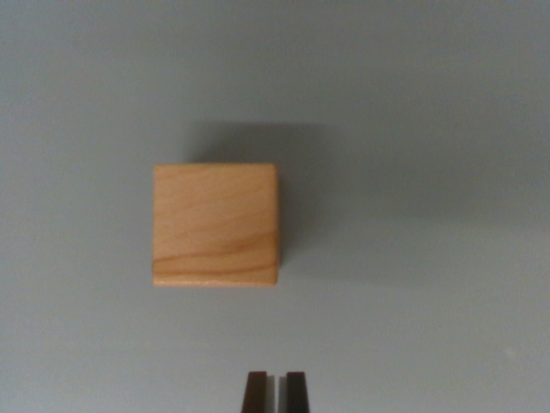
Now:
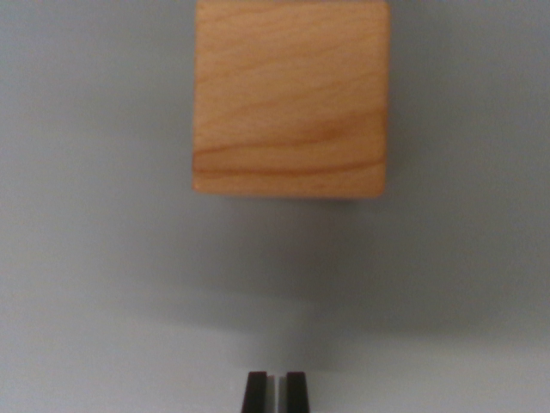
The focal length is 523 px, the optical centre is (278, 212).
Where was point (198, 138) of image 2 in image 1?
[156, 252]
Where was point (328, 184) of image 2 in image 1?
[240, 280]
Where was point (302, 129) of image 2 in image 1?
[222, 245]
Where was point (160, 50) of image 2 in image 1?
[133, 170]
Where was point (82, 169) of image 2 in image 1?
[78, 255]
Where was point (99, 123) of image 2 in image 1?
[90, 222]
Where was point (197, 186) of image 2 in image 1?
[156, 282]
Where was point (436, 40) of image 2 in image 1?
[326, 162]
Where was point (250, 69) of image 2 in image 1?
[189, 207]
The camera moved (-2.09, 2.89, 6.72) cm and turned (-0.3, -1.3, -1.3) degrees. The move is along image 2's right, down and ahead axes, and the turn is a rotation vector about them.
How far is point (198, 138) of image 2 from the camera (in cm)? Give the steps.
Match in image 1: (156, 252)
Lens distortion: small
Corrected for the turn = (156, 252) rotated by (0.3, 1.3, 1.3) degrees = (168, 246)
Parallax in y = 246 - 138 = 108 px
Pixels from centre = 246 - 212 = 34 px
Depth = (focal length · move down - pixels from centre · move ahead) / parallax = (523 · 2.89 - 34 · 6.72) / 108 = (1511.47 - 228.48) / 108 = 1282.99 / 108 = 11.9 cm
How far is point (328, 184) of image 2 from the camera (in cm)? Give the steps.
Match in image 1: (240, 280)
Lens distortion: small
Corrected for the turn = (240, 280) rotated by (0.3, 1.3, 1.3) degrees = (250, 276)
Parallax in y = 276 - 184 = 92 px
Pixels from centre = 276 - 212 = 64 px
Depth = (focal length · move down - pixels from centre · move ahead) / parallax = (523 · 2.89 - 64 · 6.72) / 92 = (1511.47 - 430.08) / 92 = 1081.39 / 92 = 11.8 cm
